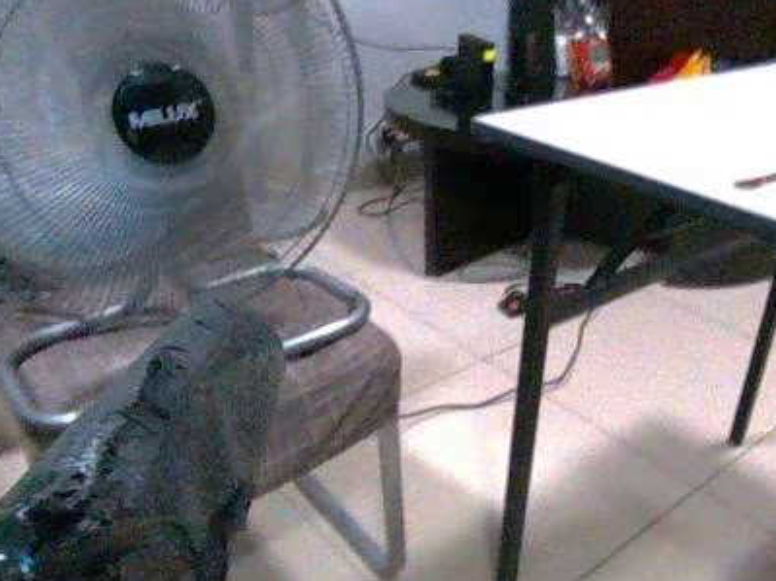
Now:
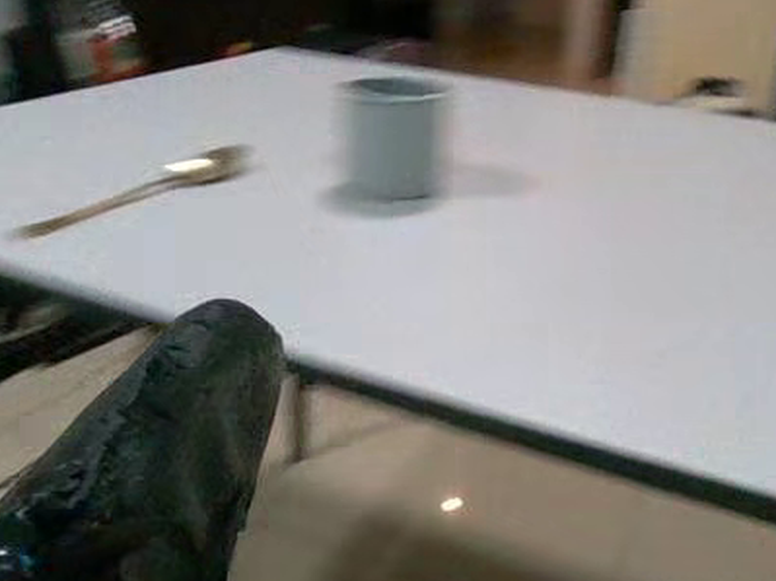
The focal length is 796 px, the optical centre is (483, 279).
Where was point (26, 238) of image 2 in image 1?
[741, 190]
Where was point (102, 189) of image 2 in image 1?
[767, 160]
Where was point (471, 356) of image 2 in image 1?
out of view
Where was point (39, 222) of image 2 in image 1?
[741, 180]
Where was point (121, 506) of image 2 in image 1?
on the gripper
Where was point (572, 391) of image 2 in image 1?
out of view
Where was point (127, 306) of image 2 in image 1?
out of view
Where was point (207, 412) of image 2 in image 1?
on the gripper
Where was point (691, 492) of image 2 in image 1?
out of view
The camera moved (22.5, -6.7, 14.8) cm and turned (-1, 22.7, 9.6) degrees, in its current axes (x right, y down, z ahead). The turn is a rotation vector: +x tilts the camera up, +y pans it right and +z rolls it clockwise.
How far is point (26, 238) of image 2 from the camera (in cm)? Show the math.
Same point in image 1: (741, 190)
Lens distortion: small
Without the rotation = (741, 190) rotated by (1, -22.7, -9.6) degrees = (400, 166)
Disparity in x = 400 − 26 = 374 px
Pixels from centre = 400 − 483 = -83 px
Depth = (focal length × move right − pixels from centre × move ahead) / disparity = (796 × 22.5 − (-83) × 14.8) / 374 = (17910 − (-1228.4)) / 374 = 19138.4 / 374 = 51.2 cm
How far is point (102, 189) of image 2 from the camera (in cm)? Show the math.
Same point in image 1: (767, 160)
Lens distortion: small
Without the rotation = (767, 160) rotated by (1, -22.7, -9.6) degrees = (419, 135)
Disparity in x = 419 − 102 = 317 px
Pixels from centre = 419 − 483 = -64 px
Depth = (focal length × move right − pixels from centre × move ahead) / disparity = (796 × 22.5 − (-64) × 14.8) / 317 = (17910 − (-947.2)) / 317 = 18857.2 / 317 = 59.5 cm
